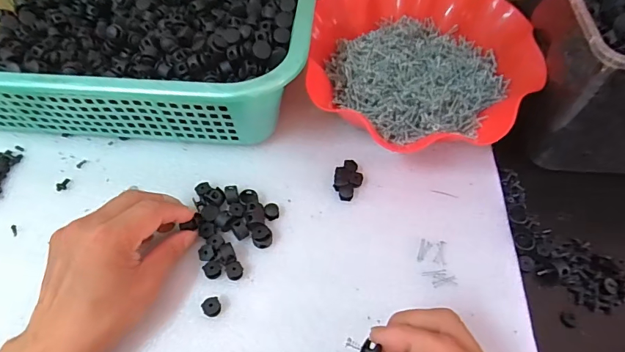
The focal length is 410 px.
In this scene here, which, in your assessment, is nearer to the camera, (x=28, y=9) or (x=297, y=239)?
(x=297, y=239)

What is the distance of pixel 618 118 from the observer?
33.4cm

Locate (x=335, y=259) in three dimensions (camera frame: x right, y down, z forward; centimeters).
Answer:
(1.9, 7.0, 34.7)

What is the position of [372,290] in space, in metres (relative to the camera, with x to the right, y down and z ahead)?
(0.047, 0.091, 0.329)

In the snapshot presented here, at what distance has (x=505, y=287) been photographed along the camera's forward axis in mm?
327

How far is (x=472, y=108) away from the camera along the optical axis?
1.283 feet

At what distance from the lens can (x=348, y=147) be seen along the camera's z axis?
41.2cm

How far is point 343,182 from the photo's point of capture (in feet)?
1.241

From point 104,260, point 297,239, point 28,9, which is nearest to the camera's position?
point 104,260

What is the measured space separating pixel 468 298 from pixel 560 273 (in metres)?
0.078

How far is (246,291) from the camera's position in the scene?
12.90 inches

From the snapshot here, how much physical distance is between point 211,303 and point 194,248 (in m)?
0.050

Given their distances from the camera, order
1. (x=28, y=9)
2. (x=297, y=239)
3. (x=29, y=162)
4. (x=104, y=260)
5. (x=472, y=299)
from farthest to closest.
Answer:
(x=28, y=9) > (x=29, y=162) > (x=297, y=239) > (x=472, y=299) > (x=104, y=260)

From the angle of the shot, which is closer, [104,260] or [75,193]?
[104,260]

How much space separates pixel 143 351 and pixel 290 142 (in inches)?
9.01

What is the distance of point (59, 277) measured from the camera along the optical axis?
26.6 cm

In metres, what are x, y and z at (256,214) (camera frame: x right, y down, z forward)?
(-0.048, 0.033, 0.354)

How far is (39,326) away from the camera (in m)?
0.260

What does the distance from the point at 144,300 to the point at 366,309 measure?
0.167 metres

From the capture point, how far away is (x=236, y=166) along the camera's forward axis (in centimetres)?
40.3

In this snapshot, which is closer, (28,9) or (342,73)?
(342,73)

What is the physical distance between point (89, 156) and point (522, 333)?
41.4 cm

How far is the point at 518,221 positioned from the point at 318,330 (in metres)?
0.204
